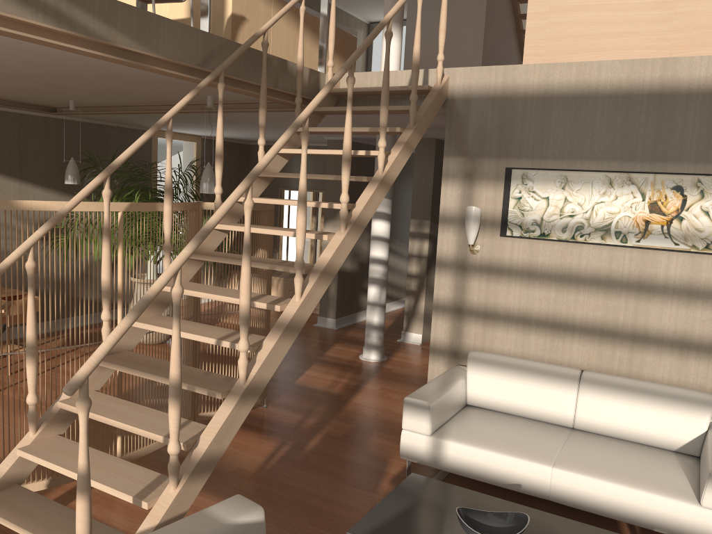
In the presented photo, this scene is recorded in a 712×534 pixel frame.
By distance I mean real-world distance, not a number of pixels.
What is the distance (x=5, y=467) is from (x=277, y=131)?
16.6ft

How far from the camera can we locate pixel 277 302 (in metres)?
3.19

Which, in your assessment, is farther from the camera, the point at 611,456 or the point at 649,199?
the point at 649,199

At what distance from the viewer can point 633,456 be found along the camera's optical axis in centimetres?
342

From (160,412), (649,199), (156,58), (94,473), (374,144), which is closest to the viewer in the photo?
(94,473)

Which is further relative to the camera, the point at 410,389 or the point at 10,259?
the point at 410,389

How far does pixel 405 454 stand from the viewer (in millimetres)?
3703

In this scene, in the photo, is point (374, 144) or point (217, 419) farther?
point (374, 144)

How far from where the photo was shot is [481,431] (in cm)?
367

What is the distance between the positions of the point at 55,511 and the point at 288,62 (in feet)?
10.8

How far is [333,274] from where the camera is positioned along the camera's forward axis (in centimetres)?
338

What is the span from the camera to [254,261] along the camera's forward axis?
11.4 ft

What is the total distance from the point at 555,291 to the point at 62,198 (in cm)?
546

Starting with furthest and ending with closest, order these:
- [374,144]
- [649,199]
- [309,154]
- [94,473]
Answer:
[374,144]
[309,154]
[649,199]
[94,473]

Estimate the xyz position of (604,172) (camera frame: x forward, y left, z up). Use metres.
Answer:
(4.04, -1.63, 0.62)

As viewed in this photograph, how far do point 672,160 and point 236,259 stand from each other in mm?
2757

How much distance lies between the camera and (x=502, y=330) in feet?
14.7

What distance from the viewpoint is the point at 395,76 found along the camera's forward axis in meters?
4.73

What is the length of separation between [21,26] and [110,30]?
1.53ft

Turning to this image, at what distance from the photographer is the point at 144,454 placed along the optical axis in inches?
148

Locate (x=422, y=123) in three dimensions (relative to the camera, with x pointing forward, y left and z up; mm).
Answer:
(4192, -451, 976)

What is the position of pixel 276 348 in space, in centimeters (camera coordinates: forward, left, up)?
(299, 39, -40)

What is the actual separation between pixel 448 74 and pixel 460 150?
561 millimetres
